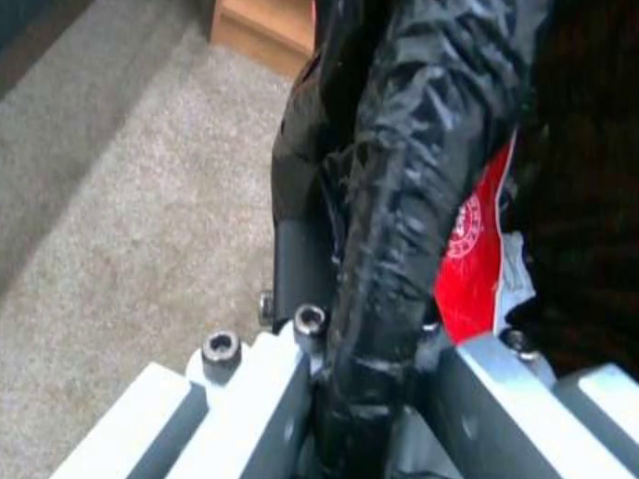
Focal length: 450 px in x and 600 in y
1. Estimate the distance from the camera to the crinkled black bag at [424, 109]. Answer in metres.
0.074 m
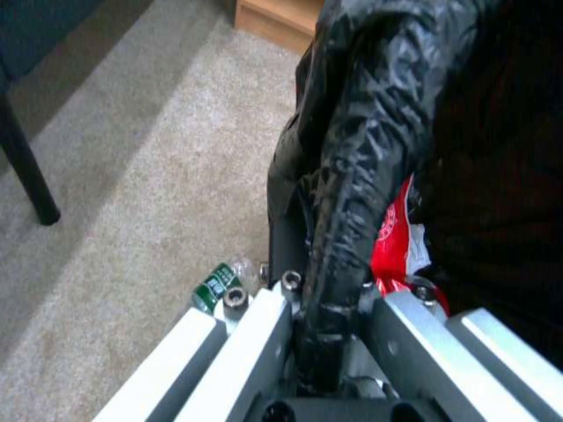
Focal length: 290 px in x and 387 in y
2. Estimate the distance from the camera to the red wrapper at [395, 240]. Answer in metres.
0.292 m
